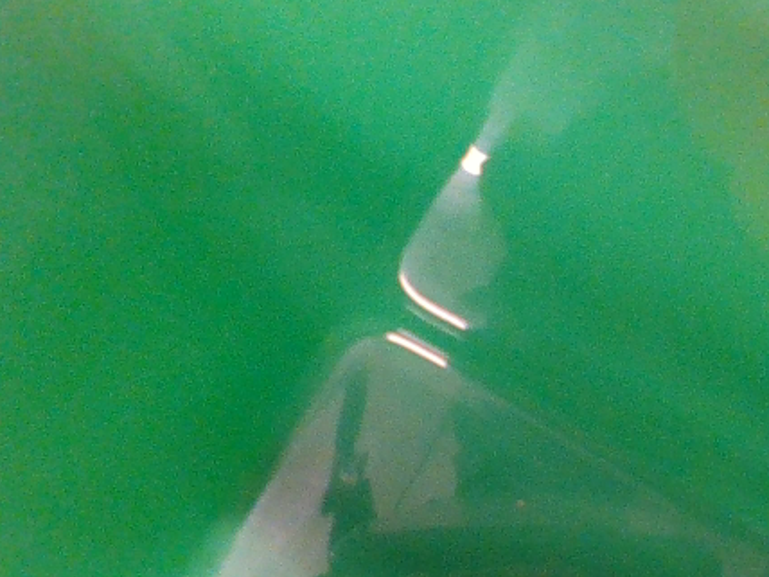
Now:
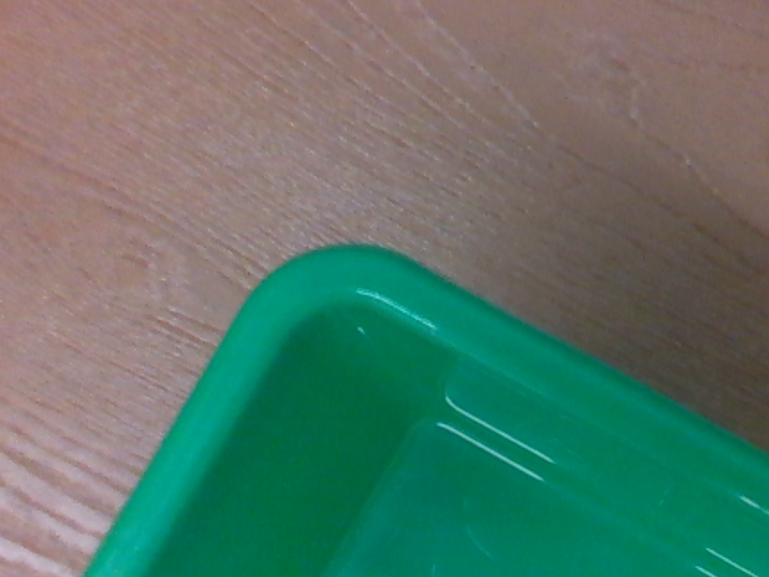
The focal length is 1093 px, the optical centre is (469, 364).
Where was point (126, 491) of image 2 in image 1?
out of view
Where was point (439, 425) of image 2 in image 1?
[389, 338]
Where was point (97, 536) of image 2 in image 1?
out of view
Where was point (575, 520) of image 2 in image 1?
[666, 530]
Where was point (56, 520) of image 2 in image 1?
out of view
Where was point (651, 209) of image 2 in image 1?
out of view
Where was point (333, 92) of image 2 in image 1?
out of view
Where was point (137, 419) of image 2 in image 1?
out of view
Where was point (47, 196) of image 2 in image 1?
out of view
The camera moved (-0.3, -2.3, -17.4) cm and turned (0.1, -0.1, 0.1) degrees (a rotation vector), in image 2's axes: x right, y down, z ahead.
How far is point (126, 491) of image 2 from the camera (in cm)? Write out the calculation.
In image 1: out of view, so can't triangulate
Estimated depth ≈ 36.0 cm
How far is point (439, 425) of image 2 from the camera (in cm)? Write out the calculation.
In image 1: (389, 338)
Lens distortion: small
With the camera's turn undone = (389, 338) rotated by (-0.1, 0.1, -0.1) degrees = (391, 340)
Disparity in y = 340 - 425 = -85 px
Pixels from centre = 340 - 364 = -24 px
Depth = (focal length * move down - pixels from centre * move ahead) / disparity = (1093 * (-2.3) - (-24) * (-17.4)) / (-85) = (-2513.9 - 417.6) / (-85) = -2931.5 / (-85) = 34.5 cm
